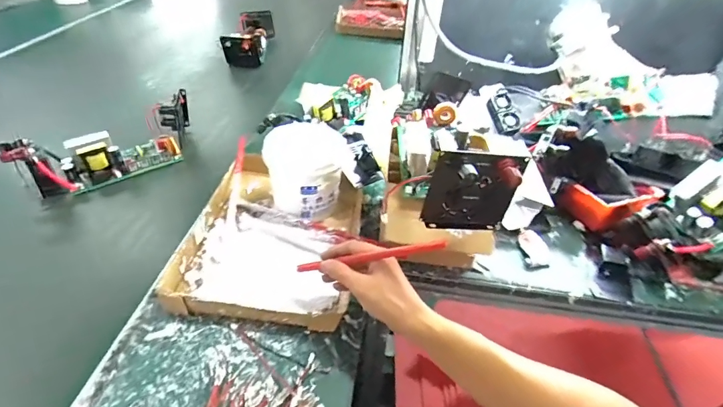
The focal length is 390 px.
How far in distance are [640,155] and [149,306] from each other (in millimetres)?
817

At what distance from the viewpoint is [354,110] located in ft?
2.768

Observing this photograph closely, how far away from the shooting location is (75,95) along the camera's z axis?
56.57 inches

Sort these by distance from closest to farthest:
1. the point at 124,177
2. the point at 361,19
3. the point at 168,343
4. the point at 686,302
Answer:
the point at 168,343 < the point at 686,302 < the point at 124,177 < the point at 361,19

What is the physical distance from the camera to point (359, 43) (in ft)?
4.129

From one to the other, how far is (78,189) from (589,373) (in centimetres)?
117.3

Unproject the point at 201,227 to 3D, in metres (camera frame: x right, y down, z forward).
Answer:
(-0.237, 0.036, 0.583)

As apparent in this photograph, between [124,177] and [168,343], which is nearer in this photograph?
[168,343]

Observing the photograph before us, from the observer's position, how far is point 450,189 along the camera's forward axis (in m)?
0.411

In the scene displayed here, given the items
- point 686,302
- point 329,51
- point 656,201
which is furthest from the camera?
point 329,51

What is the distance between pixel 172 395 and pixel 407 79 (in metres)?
0.823

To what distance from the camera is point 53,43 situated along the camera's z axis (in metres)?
1.360

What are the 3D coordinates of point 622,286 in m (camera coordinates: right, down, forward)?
(0.377, 0.120, 0.567)

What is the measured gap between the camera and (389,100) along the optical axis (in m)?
0.878

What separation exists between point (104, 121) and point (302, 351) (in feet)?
4.911

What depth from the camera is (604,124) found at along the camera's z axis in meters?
0.696

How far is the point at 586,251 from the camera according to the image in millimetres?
617

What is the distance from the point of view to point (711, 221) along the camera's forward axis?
0.553 m

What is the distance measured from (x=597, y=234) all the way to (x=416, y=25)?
0.577 meters

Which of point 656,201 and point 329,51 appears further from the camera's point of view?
point 329,51

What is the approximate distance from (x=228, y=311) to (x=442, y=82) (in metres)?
0.549

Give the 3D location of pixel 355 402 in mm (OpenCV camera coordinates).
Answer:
(-16, 552, 1091)
